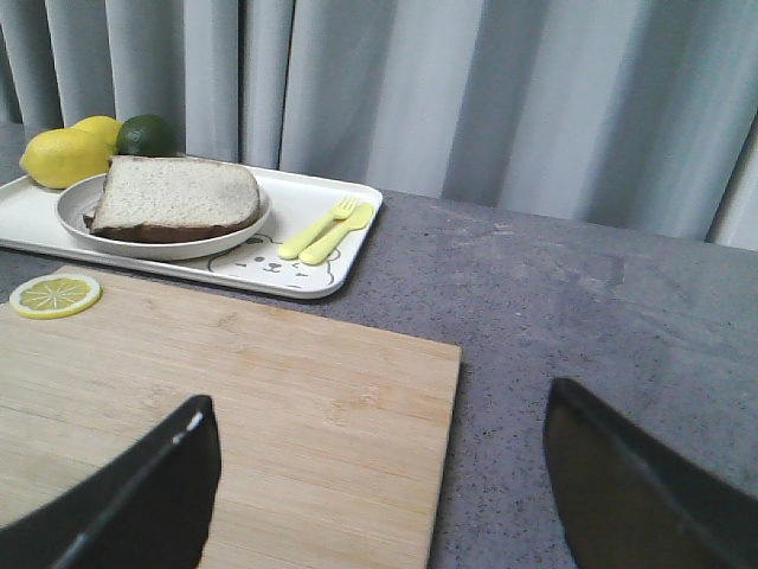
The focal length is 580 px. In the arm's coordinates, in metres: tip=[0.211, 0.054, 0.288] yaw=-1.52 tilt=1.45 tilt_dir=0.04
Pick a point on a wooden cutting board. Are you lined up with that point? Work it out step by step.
Wooden cutting board: at (333, 409)
Going straight down, the gripper lands: below the picture
Gap right in the picture ≈ -0.021 m
Gap up in the picture ≈ 0.189 m
Picture right, in the arm's axes = (cos(yaw), sin(yaw)) = (cos(-1.52), sin(-1.52)) = (0.051, -0.999)
Picture up, in the arm's axes = (-sin(yaw), cos(yaw)) = (0.999, 0.051)
Move = gap right · picture right + gap up · picture up = -0.021 · (0.051, -0.999) + 0.189 · (0.999, 0.051) = (0.188, 0.031) m
Target = tip + move = (0.211, 0.054) + (0.188, 0.031) = (0.399, 0.085) m
Length of the move = √(0.188² + 0.031²) = 0.191 m
Lined up (within 0.02 m)? 0.191 ≥ 0.02, so no
